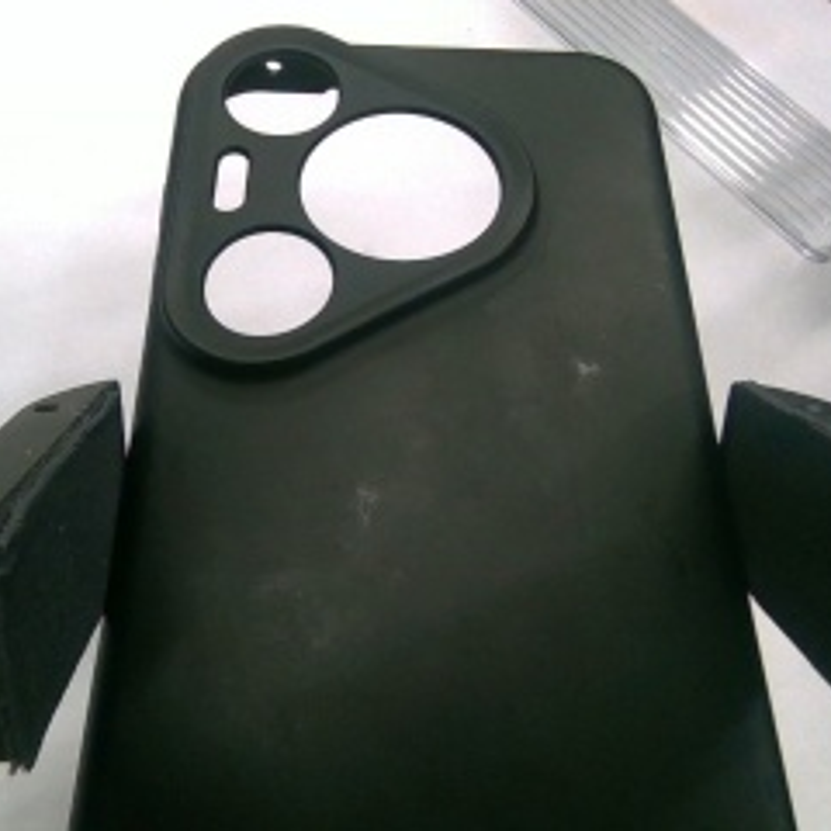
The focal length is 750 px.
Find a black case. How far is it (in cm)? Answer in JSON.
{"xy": [431, 638], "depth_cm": 7.5}
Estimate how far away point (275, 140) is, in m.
0.103
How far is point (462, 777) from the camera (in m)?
0.070
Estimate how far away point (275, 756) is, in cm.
7.1
